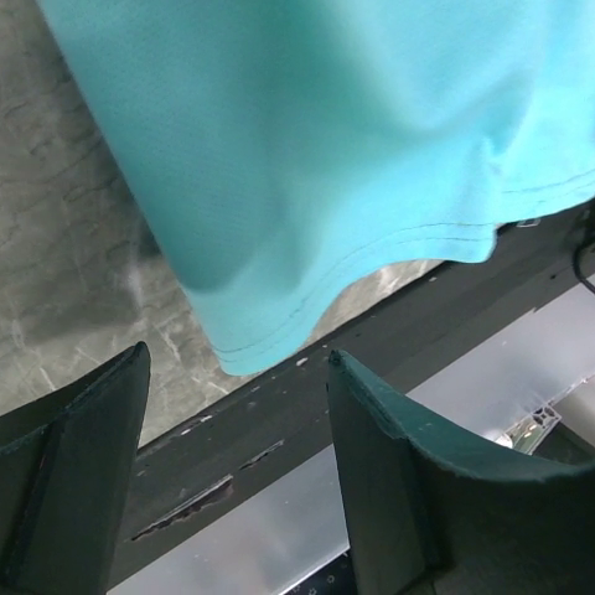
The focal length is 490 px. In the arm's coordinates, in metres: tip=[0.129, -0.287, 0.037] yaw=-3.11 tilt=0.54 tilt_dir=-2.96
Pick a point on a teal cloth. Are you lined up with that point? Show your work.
Teal cloth: at (303, 145)
Spot straight below the gripper: (215, 326)
Offset right in the picture ≈ 0.030 m
Offset up in the picture ≈ 0.056 m
Picture right, in the arm's axes = (cos(yaw), sin(yaw)) = (cos(-3.11), sin(-3.11)) = (-1.000, -0.032)
Picture up, in the arm's axes = (-sin(yaw), cos(yaw)) = (0.032, -1.000)
Move = offset right × picture right + offset up × picture up = 0.030 × (-1.000, -0.032) + 0.056 × (0.032, -1.000) = (-0.028, -0.057) m
Target = tip + move = (0.129, -0.287) + (-0.028, -0.057) = (0.101, -0.344) m
Distance to move = √((-0.028)² + (-0.057)²) = 0.064 m
Lined up (within 0.02 m)? 0.064 ≥ 0.02, so no
